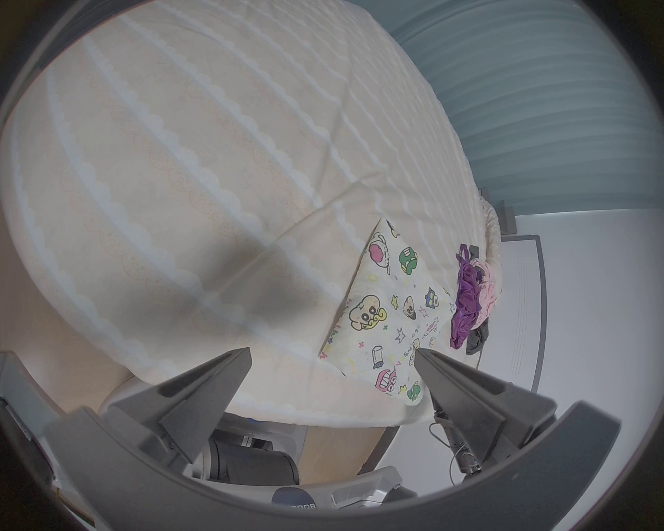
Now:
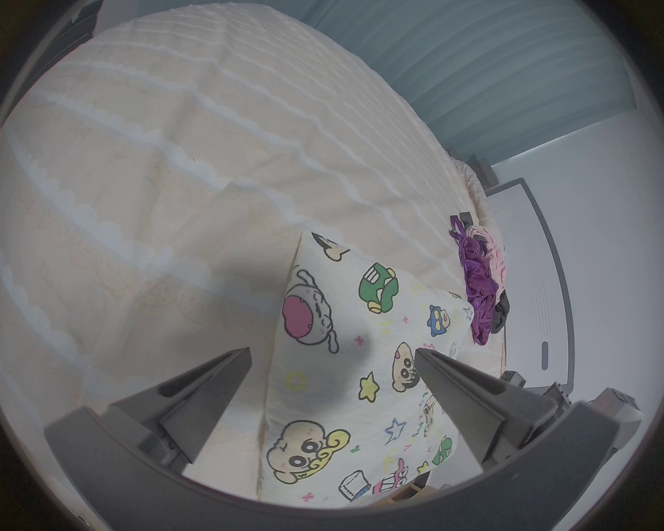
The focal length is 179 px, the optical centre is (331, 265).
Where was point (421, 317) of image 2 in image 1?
[423, 290]
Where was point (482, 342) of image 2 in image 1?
[456, 347]
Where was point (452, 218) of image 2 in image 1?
[462, 246]
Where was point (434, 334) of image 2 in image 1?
[427, 305]
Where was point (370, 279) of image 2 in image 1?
[405, 253]
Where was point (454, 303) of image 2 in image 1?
[444, 296]
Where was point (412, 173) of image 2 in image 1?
[443, 203]
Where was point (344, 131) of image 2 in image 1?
[409, 163]
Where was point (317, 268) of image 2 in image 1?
[386, 236]
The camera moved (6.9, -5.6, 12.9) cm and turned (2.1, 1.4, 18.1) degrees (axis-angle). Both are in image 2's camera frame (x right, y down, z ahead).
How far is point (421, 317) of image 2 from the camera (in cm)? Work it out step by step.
Same point in image 1: (423, 290)
Lens distortion: too large to triangulate
Depth by eye ≈ 18.8 cm
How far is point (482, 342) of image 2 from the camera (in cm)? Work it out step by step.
Same point in image 1: (456, 347)
Lens distortion: too large to triangulate
Depth by eye ≈ 36.3 cm
